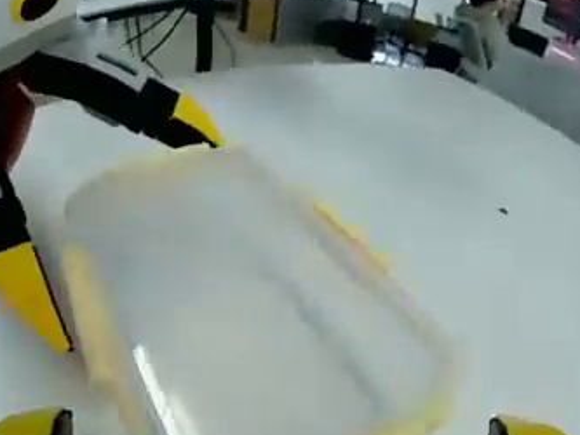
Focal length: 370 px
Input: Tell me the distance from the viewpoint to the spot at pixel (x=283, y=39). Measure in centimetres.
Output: Close to 433.8 cm.
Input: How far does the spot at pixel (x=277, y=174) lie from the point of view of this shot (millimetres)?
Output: 332 mm, roughly.
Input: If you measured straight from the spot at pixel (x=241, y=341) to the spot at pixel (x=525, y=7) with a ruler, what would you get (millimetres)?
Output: They're about 5017 mm apart.
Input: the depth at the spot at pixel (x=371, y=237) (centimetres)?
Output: The camera is 27.4 cm from the spot at pixel (x=371, y=237).
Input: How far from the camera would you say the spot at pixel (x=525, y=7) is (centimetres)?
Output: The spot at pixel (x=525, y=7) sits about 327.7 cm away.
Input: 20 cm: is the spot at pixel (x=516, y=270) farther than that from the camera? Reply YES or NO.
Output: YES
